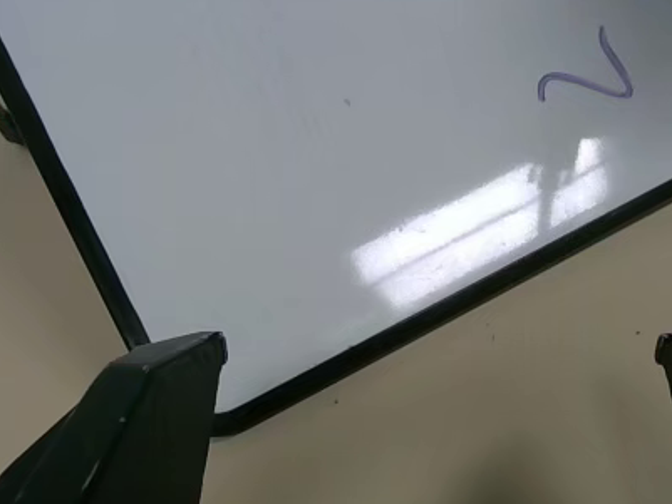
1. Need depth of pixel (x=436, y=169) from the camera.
16.4 centimeters
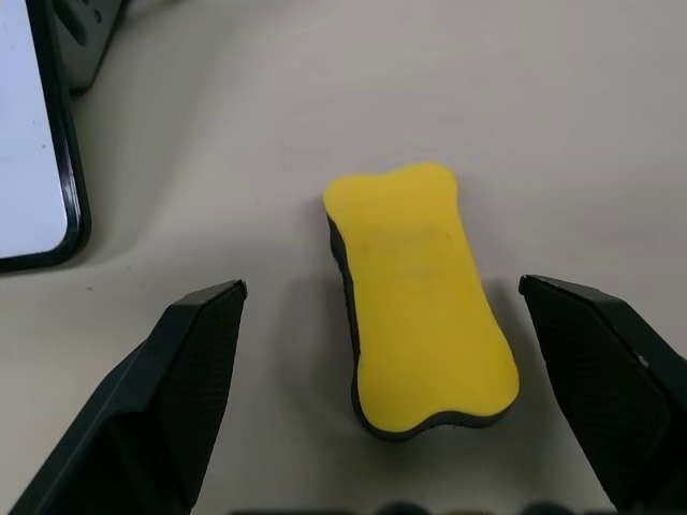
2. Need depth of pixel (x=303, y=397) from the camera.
10.7 centimeters
